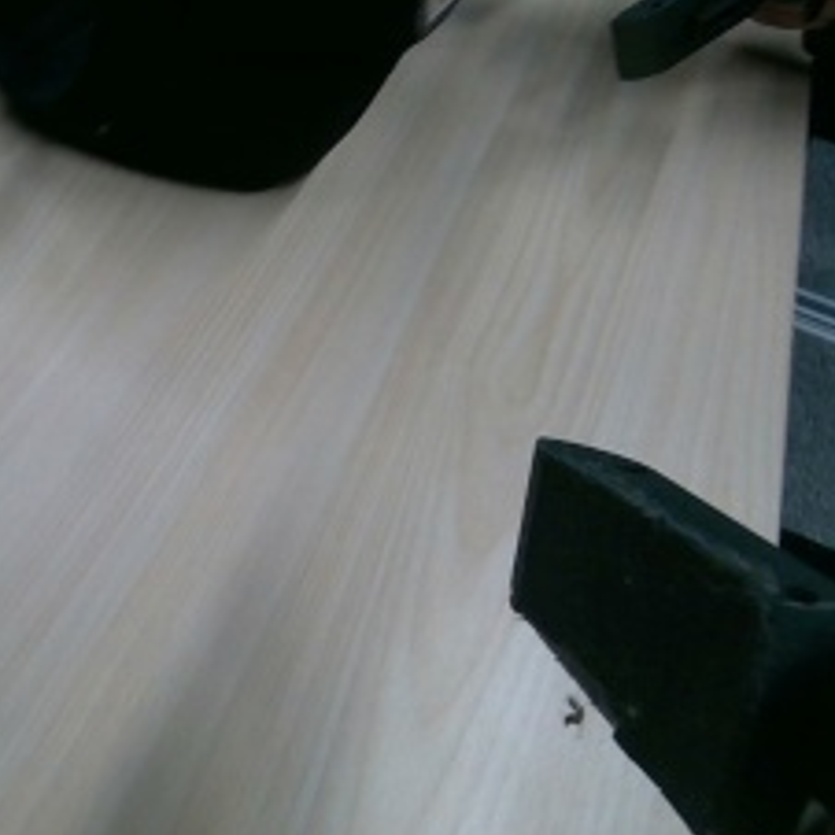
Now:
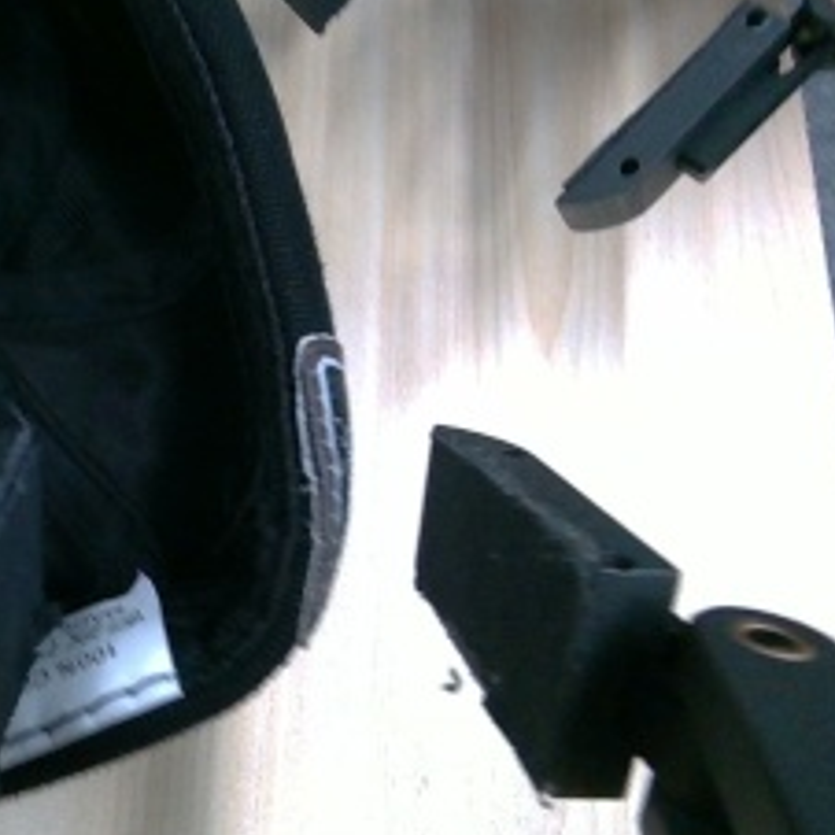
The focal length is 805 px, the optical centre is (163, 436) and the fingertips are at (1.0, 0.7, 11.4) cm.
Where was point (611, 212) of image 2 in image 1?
[645, 51]
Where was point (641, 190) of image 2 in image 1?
[664, 40]
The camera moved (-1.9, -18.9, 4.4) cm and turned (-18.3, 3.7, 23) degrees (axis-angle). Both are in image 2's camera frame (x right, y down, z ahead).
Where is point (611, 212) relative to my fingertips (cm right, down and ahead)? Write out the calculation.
Match in image 1: (645, 51)
Lens distortion: small
Corrected for the turn = (645, 51) rotated by (18.3, -3.7, -23) degrees = (413, -521)
Parallax in y = -521 - 212 = -733 px
Pixels from centre = -521 - 436 = -957 px
Depth = (focal length × move down - pixels from centre × move ahead) / parallax = (805 × (-18.9) - (-957) × 4.4) / (-733) = (-15214.5 - (-4210.8)) / (-733) = -11003.7 / (-733) = 15.0 cm
Right of the camera = (x - centre x) × depth / focal length = (611 - 163) × 15.0 / 805 = 8.3 cm
Down from the camera = (y - centre y) × depth / focal length = (212 - 436) × 15.0 / 805 = -4.2 cm
Offset = (right, down, depth) - fingertips = (8.3, -4.2, 15.0) - (1.0, 0.7, 11.4) = (7.3, -4.9, 3.6) cm
Is that point where the fingertips would close? no
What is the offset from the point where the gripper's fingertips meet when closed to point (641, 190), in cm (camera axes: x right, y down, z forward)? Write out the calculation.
Match in image 1: (664, 40)
Lens distortion: small
Corrected for the turn = (664, 40) rotated by (18.3, -3.7, -23) degrees = (431, -547)
Parallax in y = -547 - 190 = -737 px
Pixels from centre = -547 - 436 = -983 px
Depth = (focal length × move down - pixels from centre × move ahead) / parallax = (805 × (-18.9) - (-983) × 4.4) / (-737) = (-15214.5 - (-4325.2)) / (-737) = -10889.3 / (-737) = 14.8 cm
Right of the camera = (x - centre x) × depth / focal length = (641 - 163) × 14.8 / 805 = 8.8 cm
Down from the camera = (y - centre y) × depth / focal length = (190 - 436) × 14.8 / 805 = -4.5 cm
Offset = (right, down, depth) - fingertips = (8.8, -4.5, 14.8) - (1.0, 0.7, 11.4) = (7.8, -5.2, 3.4) cm
Is that point where the fingertips would close? no
